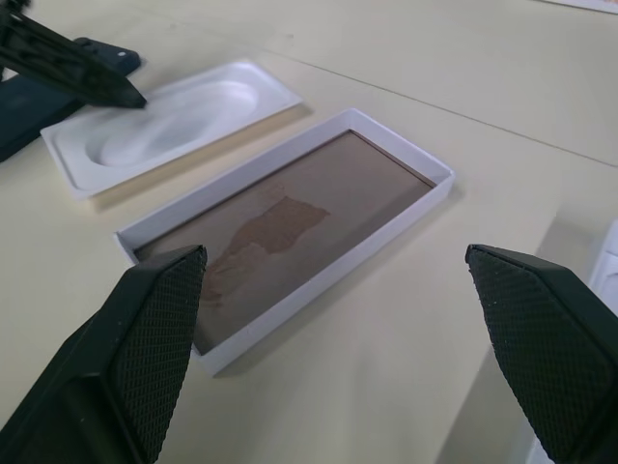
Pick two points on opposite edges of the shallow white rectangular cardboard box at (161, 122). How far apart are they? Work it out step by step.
True size ≈ 17.3 cm
Endpoints: (58, 166), (271, 76)
Apparent size = √((271 − 58)² + (166 − 76)²) = 231 px
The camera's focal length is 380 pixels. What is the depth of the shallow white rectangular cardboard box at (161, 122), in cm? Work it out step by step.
Depth = focal length × true size ÷ apparent size = 380 × 17.3 ÷ 231 = 28.5 cm
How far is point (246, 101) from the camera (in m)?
0.304
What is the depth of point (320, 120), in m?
0.285
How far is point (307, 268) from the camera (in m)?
0.203
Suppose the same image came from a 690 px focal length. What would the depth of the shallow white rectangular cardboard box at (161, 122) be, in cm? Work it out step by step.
Depth = focal length × true size ÷ apparent size = 690 × 17.3 ÷ 231 = 51.7 cm
